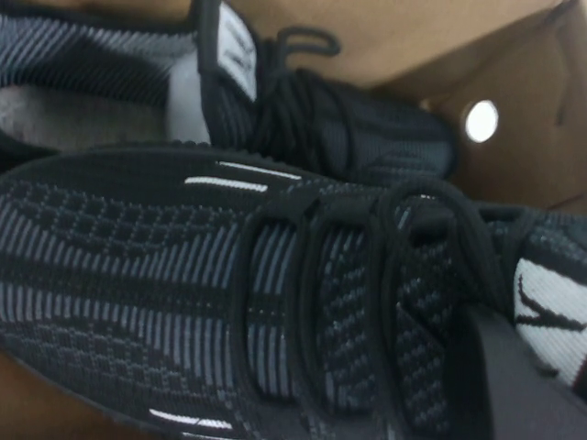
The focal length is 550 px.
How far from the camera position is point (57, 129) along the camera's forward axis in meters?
0.254

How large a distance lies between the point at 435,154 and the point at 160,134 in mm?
142

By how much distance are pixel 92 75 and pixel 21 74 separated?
0.029 meters

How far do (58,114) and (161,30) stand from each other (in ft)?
0.212

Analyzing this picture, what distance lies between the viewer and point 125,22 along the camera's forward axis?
227mm

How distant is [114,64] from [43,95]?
38 millimetres

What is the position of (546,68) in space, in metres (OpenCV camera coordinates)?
(0.128, -0.080, 0.280)

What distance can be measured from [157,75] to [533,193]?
0.665 ft

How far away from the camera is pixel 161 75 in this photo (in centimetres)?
25.5

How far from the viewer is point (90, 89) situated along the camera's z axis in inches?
10.12

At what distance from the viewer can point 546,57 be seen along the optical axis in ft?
0.913

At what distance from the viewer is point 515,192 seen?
1.015ft

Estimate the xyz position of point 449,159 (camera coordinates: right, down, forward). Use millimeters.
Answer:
(87, -37, 304)

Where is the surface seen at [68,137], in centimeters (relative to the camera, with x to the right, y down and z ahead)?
(-10.1, -4.1, 25.5)

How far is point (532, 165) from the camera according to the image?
0.296m

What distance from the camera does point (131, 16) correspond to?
22.7 cm

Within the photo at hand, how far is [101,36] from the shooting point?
0.228 meters
